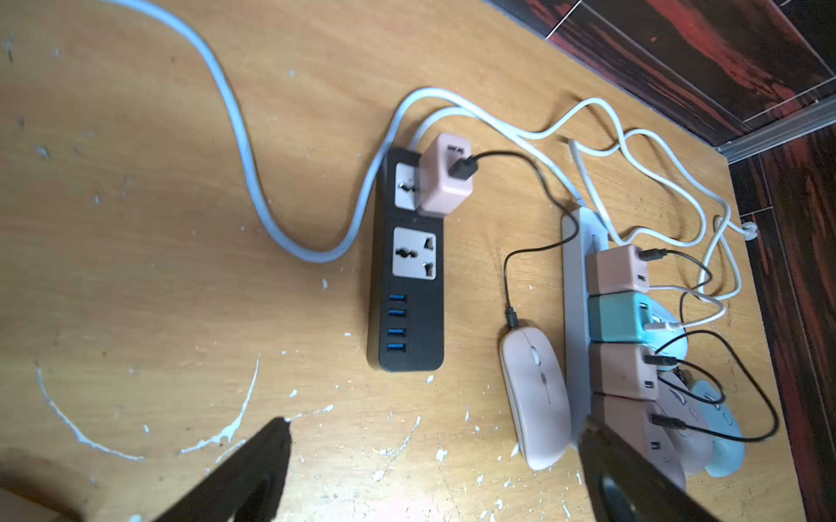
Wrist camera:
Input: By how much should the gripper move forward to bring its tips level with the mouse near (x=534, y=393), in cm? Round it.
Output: 12 cm
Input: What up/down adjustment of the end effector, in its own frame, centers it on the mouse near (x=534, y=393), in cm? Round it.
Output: down: 12 cm
